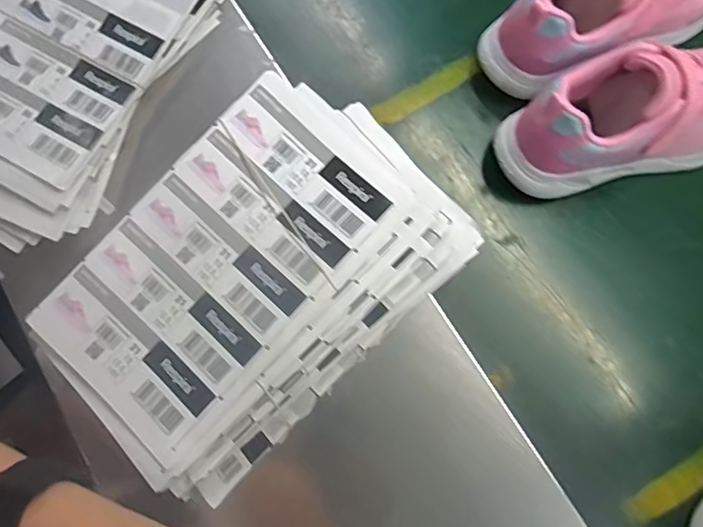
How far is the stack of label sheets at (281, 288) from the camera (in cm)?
38.5
